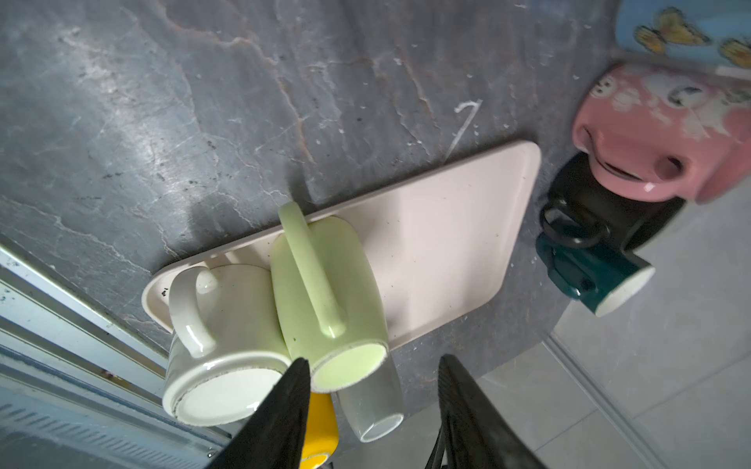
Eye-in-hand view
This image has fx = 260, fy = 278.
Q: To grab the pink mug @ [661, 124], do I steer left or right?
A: Going by the photo, right.
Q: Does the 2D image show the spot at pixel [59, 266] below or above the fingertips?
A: In the 2D image, the spot at pixel [59, 266] is above the fingertips.
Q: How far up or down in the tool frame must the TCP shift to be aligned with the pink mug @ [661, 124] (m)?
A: It's 0.058 metres up in the gripper's frame.
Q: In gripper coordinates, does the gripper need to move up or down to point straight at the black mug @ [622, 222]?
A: Go down.
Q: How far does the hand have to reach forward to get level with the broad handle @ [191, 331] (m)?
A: 0.053 metres in the pointing direction.
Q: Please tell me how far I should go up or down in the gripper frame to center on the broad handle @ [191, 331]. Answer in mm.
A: The gripper should go 37 millimetres down.
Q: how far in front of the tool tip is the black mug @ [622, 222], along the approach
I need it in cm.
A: The black mug @ [622, 222] is 18.0 centimetres ahead.
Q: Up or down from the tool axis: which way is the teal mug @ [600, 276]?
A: It's down.
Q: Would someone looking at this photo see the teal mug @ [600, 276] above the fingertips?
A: Yes.
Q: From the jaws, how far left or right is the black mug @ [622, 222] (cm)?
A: 26.0 centimetres right, roughly.
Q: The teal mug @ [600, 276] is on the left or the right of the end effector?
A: Right.
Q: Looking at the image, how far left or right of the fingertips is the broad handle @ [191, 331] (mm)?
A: My estimate is 109 millimetres left.
